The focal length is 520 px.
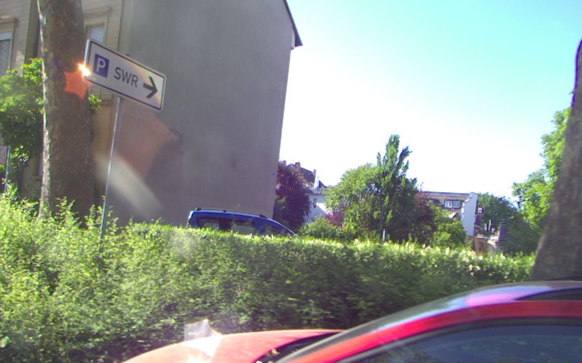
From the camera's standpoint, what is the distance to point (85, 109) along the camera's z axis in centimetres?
694

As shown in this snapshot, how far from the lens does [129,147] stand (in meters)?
18.7

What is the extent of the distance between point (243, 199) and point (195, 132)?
490 cm

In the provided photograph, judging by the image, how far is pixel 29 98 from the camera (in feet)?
56.1

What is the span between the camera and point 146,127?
19434 mm

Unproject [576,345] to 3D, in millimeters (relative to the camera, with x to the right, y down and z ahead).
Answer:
(841, 469, 1580)

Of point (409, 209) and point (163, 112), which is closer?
point (163, 112)

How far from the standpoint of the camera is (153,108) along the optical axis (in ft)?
21.0

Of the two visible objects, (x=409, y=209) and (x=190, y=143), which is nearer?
(x=190, y=143)

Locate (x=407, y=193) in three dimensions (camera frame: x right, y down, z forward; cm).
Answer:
(889, 98, 4155)

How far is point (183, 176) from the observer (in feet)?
70.8

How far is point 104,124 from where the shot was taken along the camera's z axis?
18.4m

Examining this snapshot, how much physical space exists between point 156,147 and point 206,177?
3503mm

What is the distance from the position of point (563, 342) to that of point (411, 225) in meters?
39.5

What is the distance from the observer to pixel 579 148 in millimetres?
4343

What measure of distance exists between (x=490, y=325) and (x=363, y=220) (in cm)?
4901

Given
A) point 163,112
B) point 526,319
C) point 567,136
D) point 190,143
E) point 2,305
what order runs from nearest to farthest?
point 526,319 → point 2,305 → point 567,136 → point 163,112 → point 190,143

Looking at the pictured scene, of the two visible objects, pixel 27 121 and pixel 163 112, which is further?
pixel 27 121

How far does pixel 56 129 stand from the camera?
22.2ft

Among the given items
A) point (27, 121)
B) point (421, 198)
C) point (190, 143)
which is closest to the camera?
point (27, 121)

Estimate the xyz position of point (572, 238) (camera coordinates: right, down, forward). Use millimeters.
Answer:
(2179, 443, 4271)

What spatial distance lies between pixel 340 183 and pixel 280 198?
1065cm

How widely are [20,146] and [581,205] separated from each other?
16.0m
